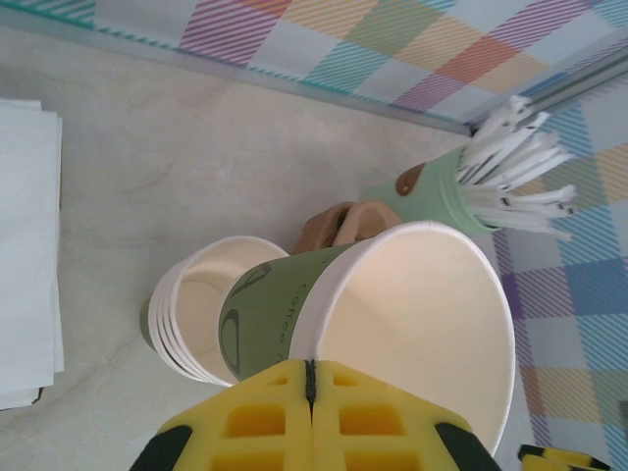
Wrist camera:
Which of the cup seen at x=412, y=325 and the surface at x=44, y=105 is the camera farther from? -> The surface at x=44, y=105
Which of the napkins seen at x=25, y=245 and the carrier seen at x=339, y=221 is the camera farther from? -> The carrier
Which of the surface at x=103, y=267 and the surface at x=209, y=17 is the camera farther from? -> The surface at x=209, y=17
